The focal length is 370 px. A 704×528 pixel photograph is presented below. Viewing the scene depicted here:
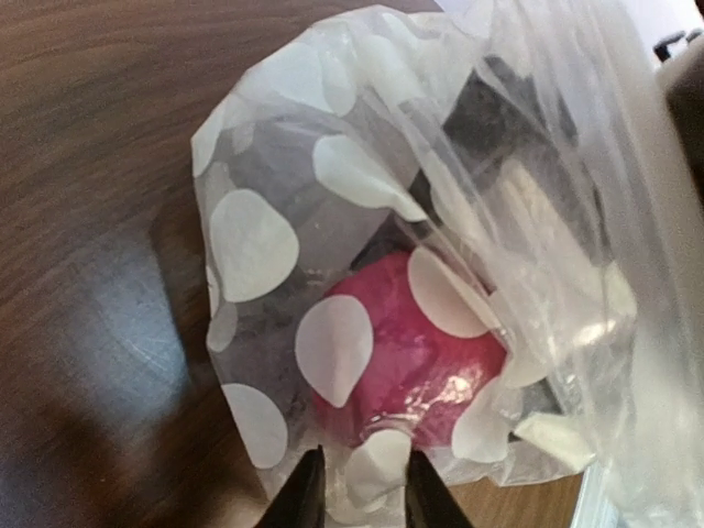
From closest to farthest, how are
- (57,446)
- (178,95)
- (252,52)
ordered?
(57,446) < (178,95) < (252,52)

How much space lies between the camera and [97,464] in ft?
0.287

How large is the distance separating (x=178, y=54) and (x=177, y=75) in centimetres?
1.7

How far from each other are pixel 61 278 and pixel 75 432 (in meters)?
0.052

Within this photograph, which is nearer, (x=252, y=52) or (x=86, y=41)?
(x=86, y=41)

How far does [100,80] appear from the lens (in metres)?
0.123

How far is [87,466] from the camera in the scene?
0.279 ft

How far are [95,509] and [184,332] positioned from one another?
0.235 feet

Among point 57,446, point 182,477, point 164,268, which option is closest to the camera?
point 57,446

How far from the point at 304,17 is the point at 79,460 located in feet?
0.979

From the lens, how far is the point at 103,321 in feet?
0.343

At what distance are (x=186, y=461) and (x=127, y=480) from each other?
23mm

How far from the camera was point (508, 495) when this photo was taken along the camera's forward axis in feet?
0.670

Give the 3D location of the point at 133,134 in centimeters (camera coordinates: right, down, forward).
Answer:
(-9.6, -5.9, 12.9)

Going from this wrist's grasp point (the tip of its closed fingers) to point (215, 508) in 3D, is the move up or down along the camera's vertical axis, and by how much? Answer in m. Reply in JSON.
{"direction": "down", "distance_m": 0.030}

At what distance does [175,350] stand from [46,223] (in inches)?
2.65

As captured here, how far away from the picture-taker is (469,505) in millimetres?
180

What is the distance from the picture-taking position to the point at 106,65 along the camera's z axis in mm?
126

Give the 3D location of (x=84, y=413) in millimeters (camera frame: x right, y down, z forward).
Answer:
(-89, 44, 91)

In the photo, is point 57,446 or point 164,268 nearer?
point 57,446

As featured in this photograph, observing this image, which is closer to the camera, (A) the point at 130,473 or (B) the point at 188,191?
(A) the point at 130,473

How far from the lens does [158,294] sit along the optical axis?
12.0cm

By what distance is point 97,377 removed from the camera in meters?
0.097

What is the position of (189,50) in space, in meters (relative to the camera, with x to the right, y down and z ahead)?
(-0.092, -0.120, 0.158)

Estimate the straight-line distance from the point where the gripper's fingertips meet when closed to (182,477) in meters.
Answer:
0.065

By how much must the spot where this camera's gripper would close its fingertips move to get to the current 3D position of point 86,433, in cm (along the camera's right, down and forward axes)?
(-9.0, -0.2, -0.4)
